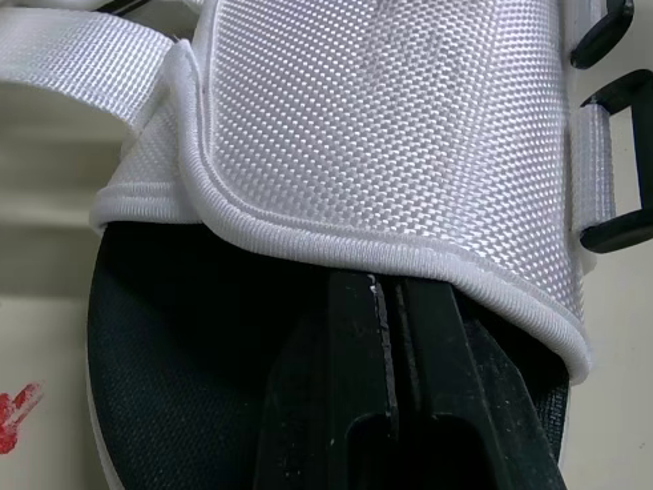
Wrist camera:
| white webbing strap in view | Yes. |
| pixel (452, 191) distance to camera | 3 inches. |
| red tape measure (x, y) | No red tape measure in view. |
